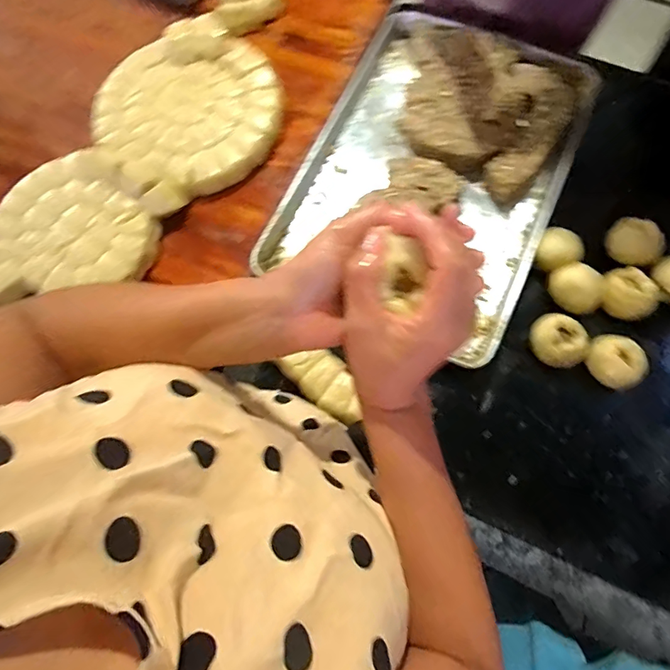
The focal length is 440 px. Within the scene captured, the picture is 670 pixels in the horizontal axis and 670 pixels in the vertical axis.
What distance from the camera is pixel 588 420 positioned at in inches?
25.15

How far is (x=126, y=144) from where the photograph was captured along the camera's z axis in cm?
75.3

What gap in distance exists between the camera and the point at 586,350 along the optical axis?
2.069ft

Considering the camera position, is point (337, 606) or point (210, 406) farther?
point (210, 406)

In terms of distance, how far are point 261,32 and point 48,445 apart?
0.875m

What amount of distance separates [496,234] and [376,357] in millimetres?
544

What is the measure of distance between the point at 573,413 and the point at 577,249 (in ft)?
0.812

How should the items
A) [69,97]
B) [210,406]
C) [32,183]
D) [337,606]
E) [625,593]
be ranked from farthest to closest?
[69,97] → [32,183] → [625,593] → [210,406] → [337,606]

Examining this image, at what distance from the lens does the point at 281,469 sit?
29.4 cm

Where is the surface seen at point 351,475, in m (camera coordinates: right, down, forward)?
(0.014, 0.108, 0.350)

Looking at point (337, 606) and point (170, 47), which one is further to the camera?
point (170, 47)

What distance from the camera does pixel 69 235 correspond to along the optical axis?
0.724 m

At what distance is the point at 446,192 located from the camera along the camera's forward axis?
71.1 centimetres

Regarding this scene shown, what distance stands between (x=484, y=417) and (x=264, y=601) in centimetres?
50.9

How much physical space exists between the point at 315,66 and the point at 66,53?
511 millimetres

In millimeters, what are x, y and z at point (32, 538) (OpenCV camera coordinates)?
(-127, 85, 198)

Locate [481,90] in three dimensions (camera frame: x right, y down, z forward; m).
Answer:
(0.258, -0.431, 0.733)

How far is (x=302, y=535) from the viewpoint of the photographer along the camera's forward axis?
264mm

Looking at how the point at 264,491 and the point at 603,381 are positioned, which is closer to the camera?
the point at 264,491

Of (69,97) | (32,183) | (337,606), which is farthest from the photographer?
(69,97)

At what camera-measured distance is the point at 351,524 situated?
0.945 feet

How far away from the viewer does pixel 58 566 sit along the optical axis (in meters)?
0.202

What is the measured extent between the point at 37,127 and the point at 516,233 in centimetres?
89.1
